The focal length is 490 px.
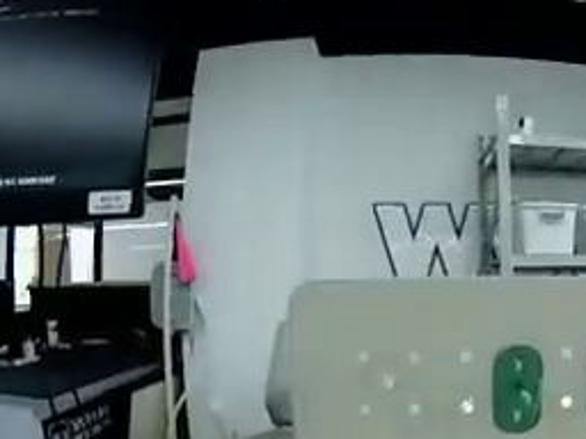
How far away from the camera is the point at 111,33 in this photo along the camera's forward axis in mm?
329

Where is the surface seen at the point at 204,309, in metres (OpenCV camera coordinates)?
(-0.509, 0.486, 2.681)

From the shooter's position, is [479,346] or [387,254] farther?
[387,254]

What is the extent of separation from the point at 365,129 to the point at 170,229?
4.081 ft

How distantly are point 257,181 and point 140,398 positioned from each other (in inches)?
52.62

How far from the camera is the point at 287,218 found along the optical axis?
2.726m

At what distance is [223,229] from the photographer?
2764 mm

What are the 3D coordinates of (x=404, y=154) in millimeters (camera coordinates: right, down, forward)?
(630, -384, 2754)

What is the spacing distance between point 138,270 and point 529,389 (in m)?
3.536

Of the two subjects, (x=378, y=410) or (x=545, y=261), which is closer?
(x=378, y=410)

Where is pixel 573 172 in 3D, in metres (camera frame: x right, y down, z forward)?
(1.603, -0.319, 2.483)

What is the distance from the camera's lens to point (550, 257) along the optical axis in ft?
6.346

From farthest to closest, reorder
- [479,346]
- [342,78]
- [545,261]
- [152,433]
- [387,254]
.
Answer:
[342,78] > [387,254] > [152,433] > [545,261] > [479,346]

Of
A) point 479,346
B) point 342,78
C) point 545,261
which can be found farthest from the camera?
point 342,78

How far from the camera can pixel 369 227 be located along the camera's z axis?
8.914 feet

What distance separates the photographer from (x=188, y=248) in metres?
2.578

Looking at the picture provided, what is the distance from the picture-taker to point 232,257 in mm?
2722

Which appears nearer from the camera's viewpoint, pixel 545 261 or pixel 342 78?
pixel 545 261

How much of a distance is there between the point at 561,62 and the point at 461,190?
112.8cm

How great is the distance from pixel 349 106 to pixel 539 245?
1429 millimetres

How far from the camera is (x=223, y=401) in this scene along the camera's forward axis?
256.4 centimetres

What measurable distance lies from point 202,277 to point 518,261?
1.693 meters

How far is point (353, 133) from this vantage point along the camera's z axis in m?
2.829
